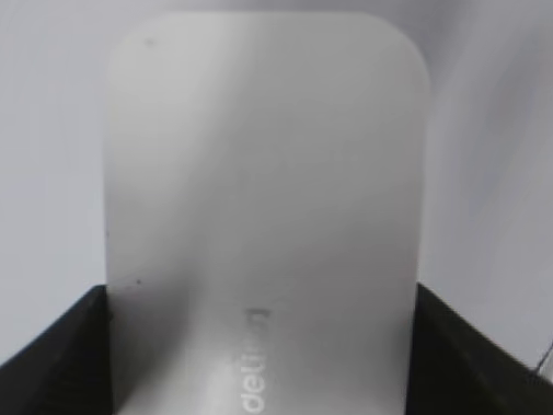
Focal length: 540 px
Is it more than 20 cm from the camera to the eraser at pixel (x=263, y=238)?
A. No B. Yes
A
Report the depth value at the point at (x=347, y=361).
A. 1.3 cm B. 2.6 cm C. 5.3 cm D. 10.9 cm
D
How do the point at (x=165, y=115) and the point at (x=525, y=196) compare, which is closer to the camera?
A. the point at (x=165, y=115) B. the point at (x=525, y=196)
A
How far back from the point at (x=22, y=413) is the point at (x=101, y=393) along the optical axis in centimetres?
3.0 cm
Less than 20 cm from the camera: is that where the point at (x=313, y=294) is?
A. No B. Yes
B
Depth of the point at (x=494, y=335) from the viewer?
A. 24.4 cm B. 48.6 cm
A
